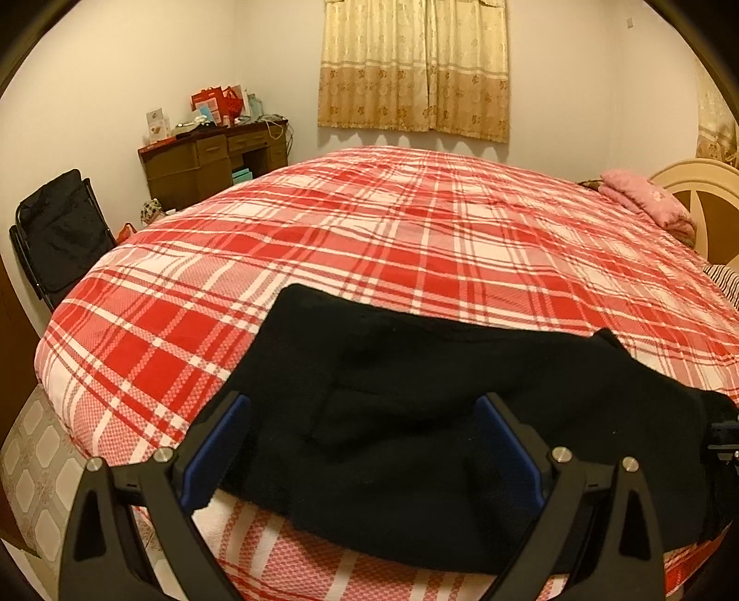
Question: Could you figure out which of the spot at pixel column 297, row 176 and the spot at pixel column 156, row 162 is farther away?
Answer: spot at pixel column 156, row 162

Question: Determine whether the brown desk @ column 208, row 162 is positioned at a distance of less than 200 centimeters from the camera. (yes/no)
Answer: Yes

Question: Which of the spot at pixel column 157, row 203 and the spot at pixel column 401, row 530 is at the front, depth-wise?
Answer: spot at pixel column 401, row 530

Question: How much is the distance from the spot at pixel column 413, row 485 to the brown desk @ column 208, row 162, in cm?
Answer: 168.4

